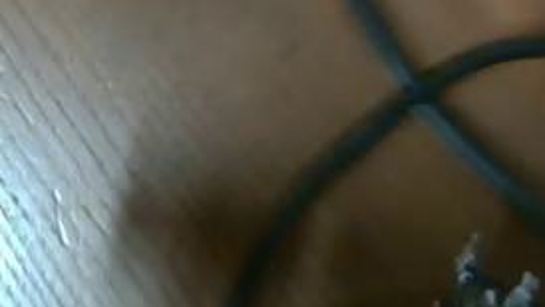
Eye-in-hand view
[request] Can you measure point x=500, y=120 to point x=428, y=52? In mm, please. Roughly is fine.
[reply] around 22 mm
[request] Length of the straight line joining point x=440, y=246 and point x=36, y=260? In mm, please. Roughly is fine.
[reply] around 94 mm
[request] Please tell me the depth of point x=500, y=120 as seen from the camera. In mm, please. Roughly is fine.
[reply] around 159 mm
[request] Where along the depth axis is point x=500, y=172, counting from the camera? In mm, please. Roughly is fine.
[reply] around 159 mm
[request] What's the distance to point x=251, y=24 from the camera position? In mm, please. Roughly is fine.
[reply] around 154 mm
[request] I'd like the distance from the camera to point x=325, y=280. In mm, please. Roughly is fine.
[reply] around 156 mm
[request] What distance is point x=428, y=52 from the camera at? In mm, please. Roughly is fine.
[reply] around 157 mm
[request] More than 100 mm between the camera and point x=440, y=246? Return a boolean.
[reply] true
